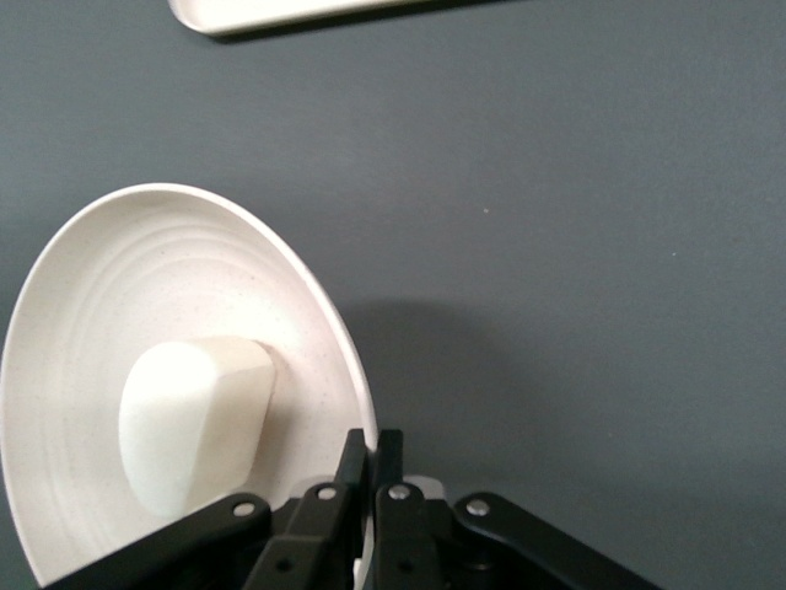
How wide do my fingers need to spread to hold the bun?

~0.051 meters

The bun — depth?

~0.162 meters

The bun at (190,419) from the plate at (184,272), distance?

~0.062 meters

